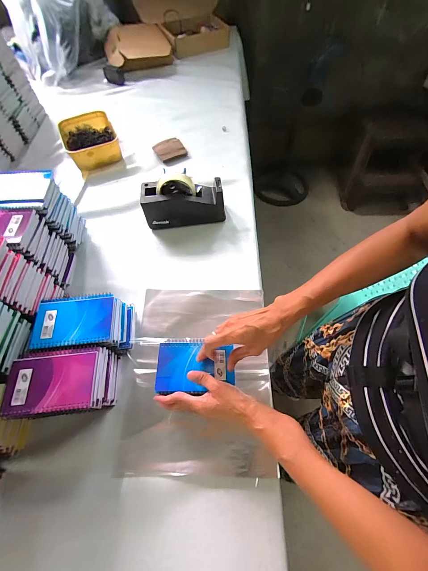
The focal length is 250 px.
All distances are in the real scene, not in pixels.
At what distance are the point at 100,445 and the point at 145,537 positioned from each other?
0.476ft

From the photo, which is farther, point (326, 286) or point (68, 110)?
point (68, 110)

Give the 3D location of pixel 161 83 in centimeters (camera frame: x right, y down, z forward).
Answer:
(-23.0, -88.7, 110.6)

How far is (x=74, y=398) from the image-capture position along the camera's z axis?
1.222 feet

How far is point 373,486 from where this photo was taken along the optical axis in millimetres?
351

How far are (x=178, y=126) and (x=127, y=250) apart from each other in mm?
554

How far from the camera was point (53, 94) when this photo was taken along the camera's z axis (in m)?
1.135

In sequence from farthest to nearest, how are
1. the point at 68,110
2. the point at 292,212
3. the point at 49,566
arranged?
the point at 292,212
the point at 68,110
the point at 49,566

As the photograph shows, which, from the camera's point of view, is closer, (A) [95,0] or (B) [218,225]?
(B) [218,225]

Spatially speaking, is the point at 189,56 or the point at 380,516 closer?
the point at 380,516

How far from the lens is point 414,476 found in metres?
0.270

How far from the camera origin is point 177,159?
0.813 meters

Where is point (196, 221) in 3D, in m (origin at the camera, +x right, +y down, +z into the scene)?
(-0.046, -0.167, 0.658)

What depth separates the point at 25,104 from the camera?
0.900 m

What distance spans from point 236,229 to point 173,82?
91.1cm

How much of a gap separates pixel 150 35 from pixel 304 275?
1427 mm

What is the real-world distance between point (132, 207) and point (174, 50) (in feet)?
3.222

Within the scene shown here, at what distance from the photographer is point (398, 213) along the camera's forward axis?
1898mm

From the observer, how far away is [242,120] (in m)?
0.938

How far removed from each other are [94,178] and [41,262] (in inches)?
15.53

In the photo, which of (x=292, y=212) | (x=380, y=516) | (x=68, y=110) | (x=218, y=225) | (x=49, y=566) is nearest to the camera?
(x=380, y=516)

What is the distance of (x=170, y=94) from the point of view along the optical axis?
41.10 inches

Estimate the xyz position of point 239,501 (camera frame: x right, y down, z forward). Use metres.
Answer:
(0.039, 0.330, 0.385)
